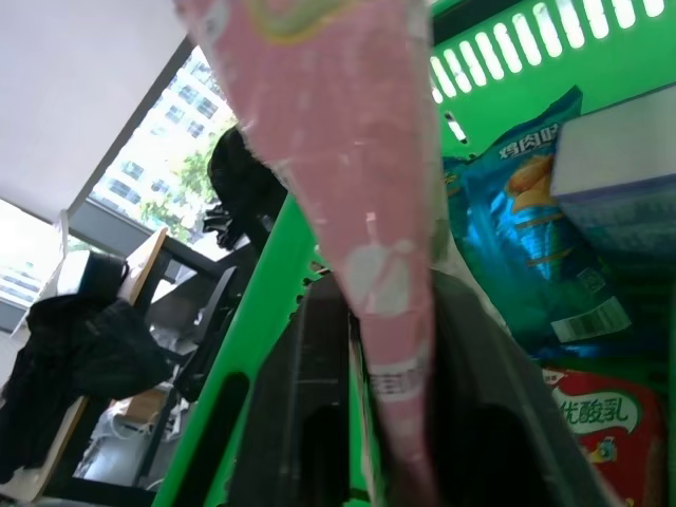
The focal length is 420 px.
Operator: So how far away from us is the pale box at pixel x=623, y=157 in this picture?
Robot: 17.6 cm
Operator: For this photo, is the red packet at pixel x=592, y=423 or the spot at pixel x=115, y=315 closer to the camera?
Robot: the red packet at pixel x=592, y=423
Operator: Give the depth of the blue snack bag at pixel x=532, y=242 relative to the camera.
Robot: 20.8 cm
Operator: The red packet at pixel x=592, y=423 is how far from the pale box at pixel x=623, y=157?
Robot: 11.6 cm
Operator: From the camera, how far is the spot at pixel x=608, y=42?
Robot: 22.8 cm
